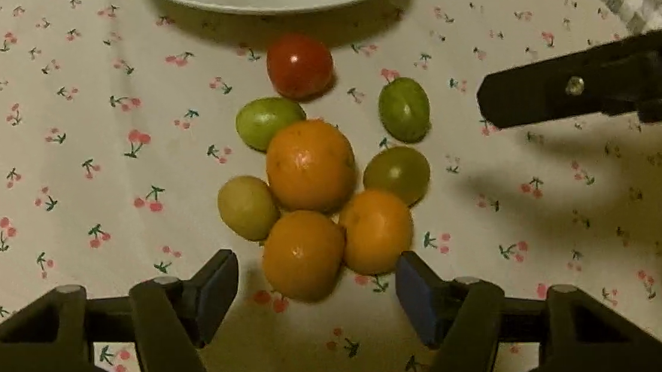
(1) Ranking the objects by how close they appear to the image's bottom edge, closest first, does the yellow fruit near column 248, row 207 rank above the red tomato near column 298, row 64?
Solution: yes
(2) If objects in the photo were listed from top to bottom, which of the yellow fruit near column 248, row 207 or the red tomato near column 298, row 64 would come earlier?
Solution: the red tomato
